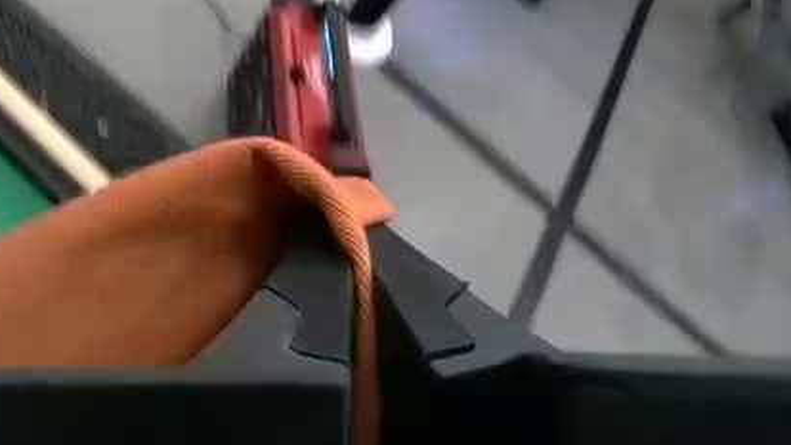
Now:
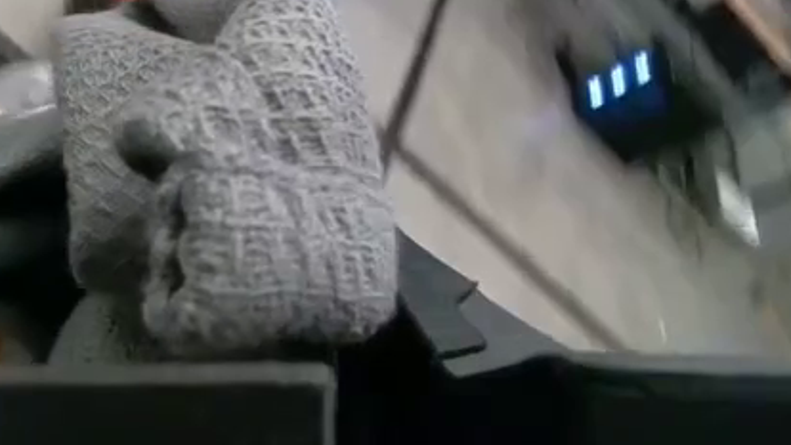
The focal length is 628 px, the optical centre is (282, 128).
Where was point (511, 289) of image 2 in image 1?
hidden
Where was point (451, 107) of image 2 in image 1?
[638, 180]
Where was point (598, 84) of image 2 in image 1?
out of view
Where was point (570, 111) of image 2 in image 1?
out of view
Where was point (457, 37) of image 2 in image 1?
[644, 101]
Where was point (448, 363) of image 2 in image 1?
on the gripper
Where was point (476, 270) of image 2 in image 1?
hidden
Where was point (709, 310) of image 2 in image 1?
out of view
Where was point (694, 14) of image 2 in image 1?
out of view
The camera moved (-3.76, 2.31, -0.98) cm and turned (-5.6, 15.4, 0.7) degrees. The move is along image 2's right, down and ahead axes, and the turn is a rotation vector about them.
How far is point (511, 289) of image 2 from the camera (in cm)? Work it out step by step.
Match in image 1: hidden, so can't triangulate
Estimated depth ≈ 219.0 cm
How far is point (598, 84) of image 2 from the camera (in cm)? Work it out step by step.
Match in image 1: out of view, so can't triangulate
Estimated depth ≈ 319.7 cm
